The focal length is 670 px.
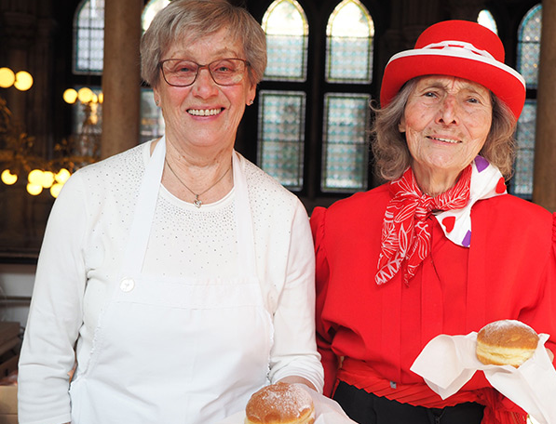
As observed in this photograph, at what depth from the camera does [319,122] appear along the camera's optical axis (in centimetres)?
1277

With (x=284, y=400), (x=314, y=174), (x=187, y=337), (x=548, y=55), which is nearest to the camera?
(x=284, y=400)

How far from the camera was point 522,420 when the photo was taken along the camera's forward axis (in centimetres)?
179

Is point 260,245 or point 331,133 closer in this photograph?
point 260,245

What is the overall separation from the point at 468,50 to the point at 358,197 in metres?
0.54

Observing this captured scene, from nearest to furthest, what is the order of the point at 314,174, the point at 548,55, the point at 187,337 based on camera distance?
the point at 187,337 → the point at 548,55 → the point at 314,174

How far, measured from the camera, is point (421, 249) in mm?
1765

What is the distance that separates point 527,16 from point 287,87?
4.72m

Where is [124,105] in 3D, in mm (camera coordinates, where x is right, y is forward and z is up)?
(-1296, 5680, 900)

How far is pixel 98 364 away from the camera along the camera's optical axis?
1.62m

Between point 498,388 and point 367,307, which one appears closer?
point 498,388

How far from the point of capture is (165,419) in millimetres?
1581

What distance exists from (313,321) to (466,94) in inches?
29.4

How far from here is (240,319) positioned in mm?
1651

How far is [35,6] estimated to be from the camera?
453 inches

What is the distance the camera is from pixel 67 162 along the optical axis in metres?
6.96

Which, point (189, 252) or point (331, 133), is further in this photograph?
point (331, 133)

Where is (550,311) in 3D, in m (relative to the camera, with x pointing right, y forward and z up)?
(0.70, 1.70, -0.25)

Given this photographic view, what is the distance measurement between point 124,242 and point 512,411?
1.07 meters

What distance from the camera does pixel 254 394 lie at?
4.54 feet

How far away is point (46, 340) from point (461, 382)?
982 millimetres

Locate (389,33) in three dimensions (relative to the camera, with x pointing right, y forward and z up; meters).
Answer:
(1.97, 11.78, 3.16)

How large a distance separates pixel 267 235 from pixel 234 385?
39cm
